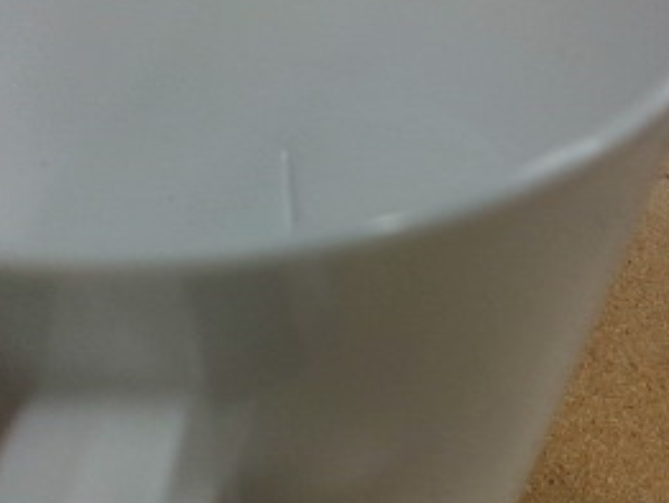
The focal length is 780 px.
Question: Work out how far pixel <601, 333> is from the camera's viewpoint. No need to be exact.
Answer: 36 cm.

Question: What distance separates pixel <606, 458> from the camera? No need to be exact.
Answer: 31 cm.

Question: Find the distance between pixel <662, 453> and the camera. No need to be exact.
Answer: 31 cm.

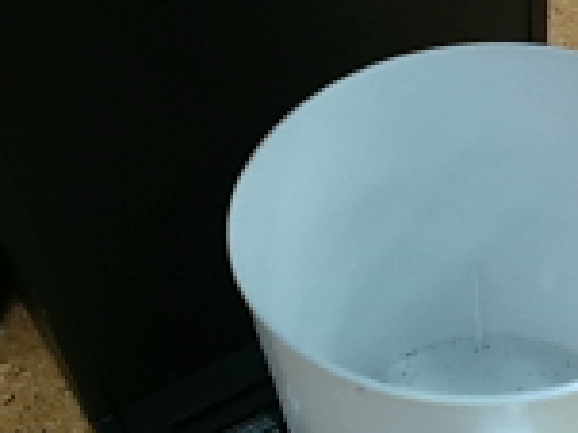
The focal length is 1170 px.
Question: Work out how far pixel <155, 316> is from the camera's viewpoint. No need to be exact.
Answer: 24 cm.

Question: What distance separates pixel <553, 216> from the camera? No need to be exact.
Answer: 21 cm.

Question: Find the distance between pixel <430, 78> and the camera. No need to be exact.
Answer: 19 cm.

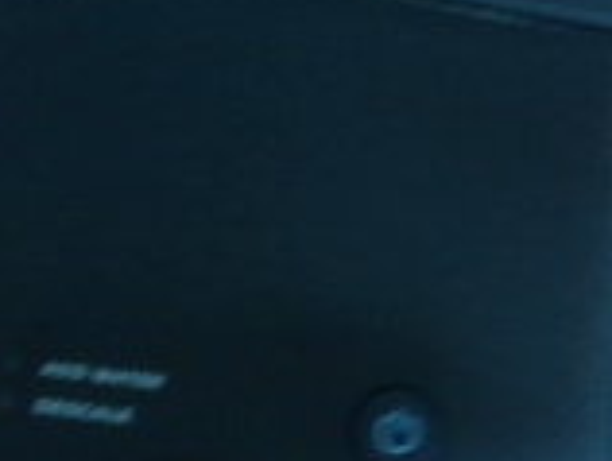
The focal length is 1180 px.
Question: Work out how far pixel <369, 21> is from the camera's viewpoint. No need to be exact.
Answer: 17 cm.

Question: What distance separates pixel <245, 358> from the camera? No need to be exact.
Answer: 16 cm.

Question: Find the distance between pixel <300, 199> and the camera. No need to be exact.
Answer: 16 cm.

